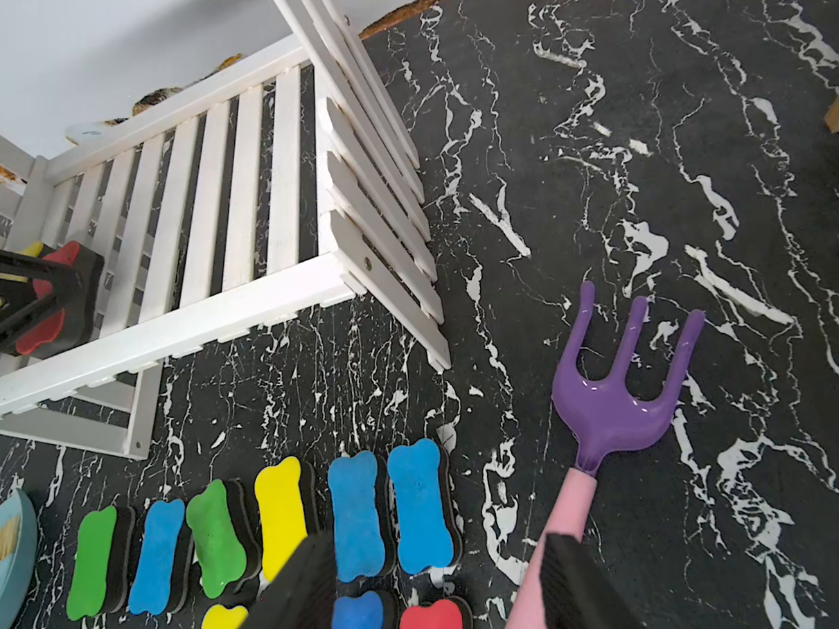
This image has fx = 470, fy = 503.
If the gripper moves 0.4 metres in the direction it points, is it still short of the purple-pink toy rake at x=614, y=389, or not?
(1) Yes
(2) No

2

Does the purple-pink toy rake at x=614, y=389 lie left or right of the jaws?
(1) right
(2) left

1

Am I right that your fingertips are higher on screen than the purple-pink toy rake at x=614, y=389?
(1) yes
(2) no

2

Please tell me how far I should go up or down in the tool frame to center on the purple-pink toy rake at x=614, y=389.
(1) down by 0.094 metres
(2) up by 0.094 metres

1

